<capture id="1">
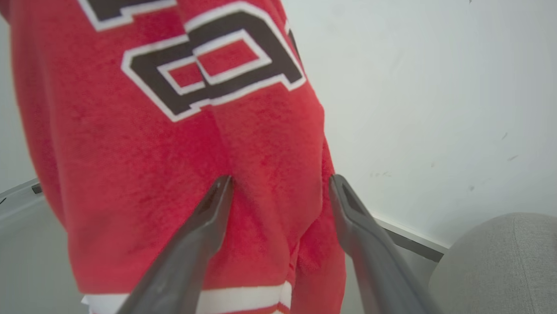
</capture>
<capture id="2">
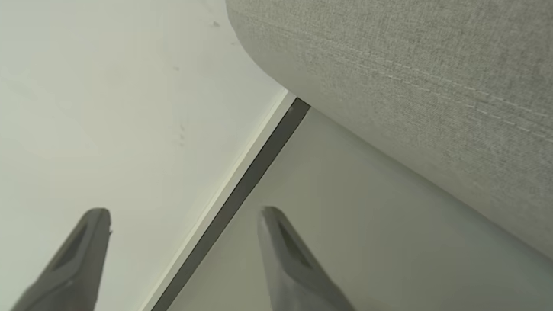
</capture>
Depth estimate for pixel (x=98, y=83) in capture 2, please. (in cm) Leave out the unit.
58.8

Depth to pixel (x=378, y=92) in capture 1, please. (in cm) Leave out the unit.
53.8

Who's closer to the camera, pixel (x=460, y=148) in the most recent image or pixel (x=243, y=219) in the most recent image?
pixel (x=460, y=148) in the most recent image

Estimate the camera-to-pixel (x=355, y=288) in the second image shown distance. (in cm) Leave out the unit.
56.8

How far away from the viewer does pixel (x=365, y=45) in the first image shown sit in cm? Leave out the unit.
51.6

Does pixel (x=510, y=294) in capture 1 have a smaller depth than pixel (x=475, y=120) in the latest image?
Nope

